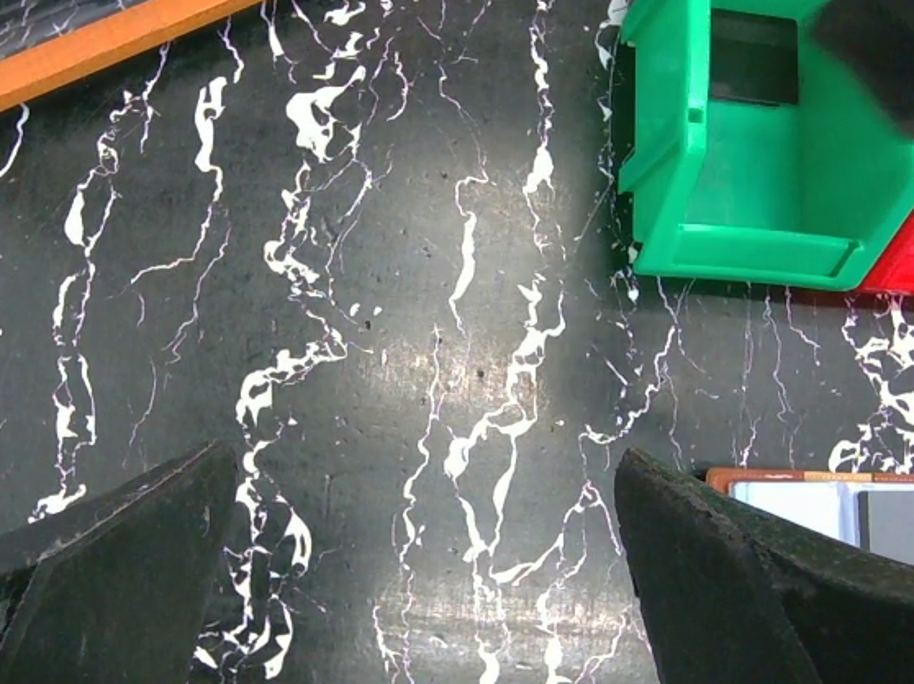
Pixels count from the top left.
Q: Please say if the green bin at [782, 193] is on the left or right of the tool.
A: Right.
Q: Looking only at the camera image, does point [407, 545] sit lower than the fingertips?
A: Yes.
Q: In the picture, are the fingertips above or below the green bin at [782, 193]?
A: Below.
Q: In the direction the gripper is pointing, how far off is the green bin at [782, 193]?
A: 234 millimeters.
